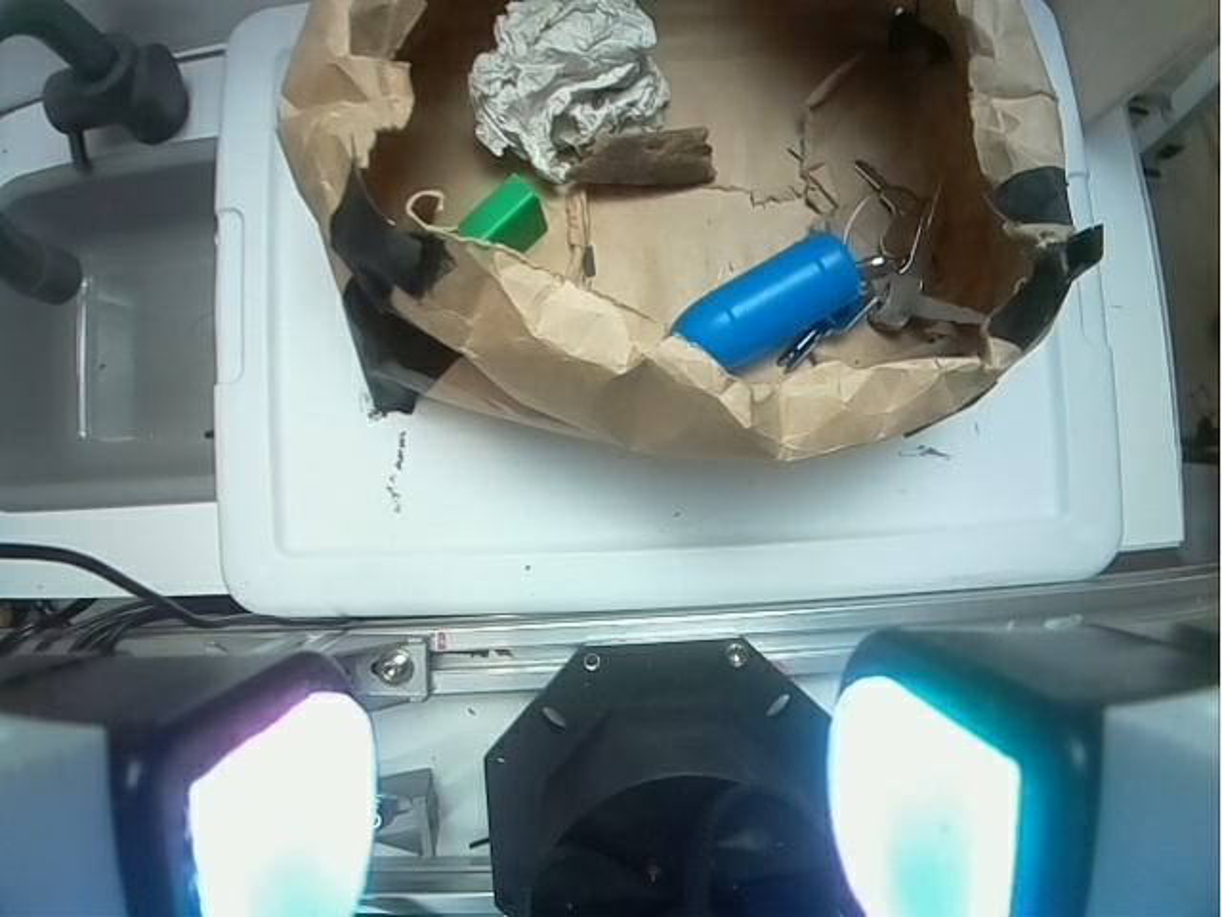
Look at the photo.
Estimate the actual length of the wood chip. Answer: 6.4 cm.
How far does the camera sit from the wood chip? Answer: 27.9 cm.
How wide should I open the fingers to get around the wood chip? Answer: 2.2 cm.
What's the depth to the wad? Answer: 26.4 cm.
